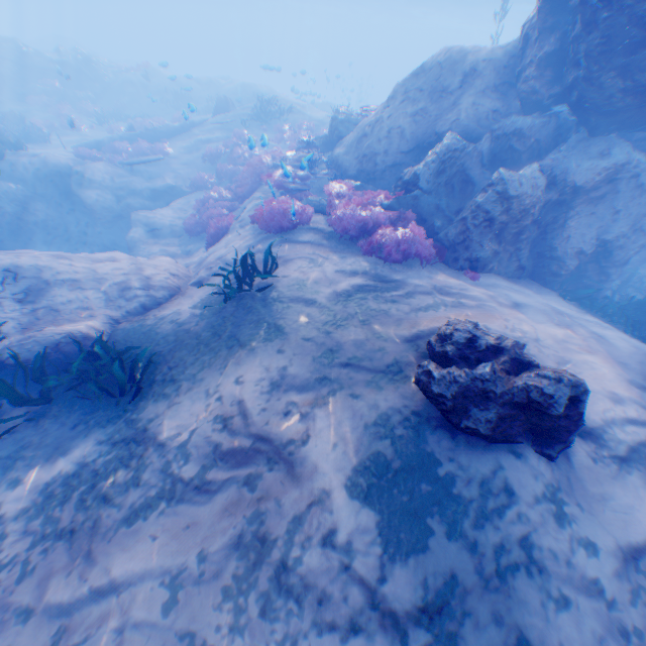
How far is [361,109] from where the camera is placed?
1416 cm

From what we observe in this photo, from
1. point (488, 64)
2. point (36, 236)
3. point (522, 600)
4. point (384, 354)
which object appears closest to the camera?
point (522, 600)

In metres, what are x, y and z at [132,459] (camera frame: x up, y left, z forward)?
(-1.97, 2.74, 4.65)

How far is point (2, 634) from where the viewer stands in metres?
3.58

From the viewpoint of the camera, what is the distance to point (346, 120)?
545 inches

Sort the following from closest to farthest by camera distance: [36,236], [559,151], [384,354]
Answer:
1. [384,354]
2. [559,151]
3. [36,236]

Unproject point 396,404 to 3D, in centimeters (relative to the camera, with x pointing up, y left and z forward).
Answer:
(-111, -100, 441)

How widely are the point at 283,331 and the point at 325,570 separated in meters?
3.36

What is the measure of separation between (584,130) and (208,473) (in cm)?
1150

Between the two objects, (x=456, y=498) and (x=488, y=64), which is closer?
(x=456, y=498)

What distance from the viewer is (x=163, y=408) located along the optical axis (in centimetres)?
513

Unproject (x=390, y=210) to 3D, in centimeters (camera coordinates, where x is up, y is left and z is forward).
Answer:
(312, -186, 895)

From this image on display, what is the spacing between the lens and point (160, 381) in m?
5.57

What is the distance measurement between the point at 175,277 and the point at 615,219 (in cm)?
1189

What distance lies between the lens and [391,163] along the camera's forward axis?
1112 cm

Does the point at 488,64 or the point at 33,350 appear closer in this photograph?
the point at 33,350

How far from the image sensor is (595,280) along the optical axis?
958 cm

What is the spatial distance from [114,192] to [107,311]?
11.7 m

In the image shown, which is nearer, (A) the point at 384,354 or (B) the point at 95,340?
(A) the point at 384,354

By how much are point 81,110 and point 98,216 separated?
633 inches

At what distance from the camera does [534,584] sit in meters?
3.46

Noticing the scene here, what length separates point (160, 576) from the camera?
3.69 m

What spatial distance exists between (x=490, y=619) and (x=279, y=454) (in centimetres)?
277
